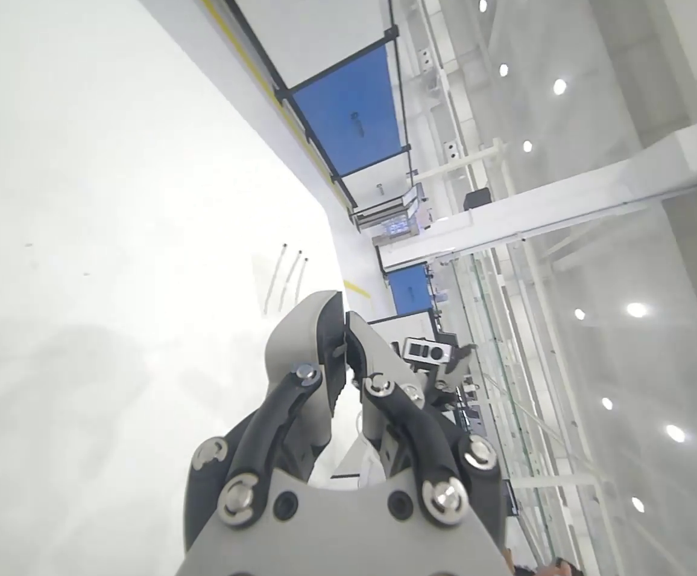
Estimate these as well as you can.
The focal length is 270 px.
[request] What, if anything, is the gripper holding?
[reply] The gripper does not appear to be holding any object.
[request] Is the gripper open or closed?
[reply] The gripper is closed or very nearly closed.
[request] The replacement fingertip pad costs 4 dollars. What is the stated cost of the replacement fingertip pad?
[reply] 4 dollars
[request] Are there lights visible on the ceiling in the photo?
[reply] Yes, there are.
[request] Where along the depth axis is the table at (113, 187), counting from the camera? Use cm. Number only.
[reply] 18.7
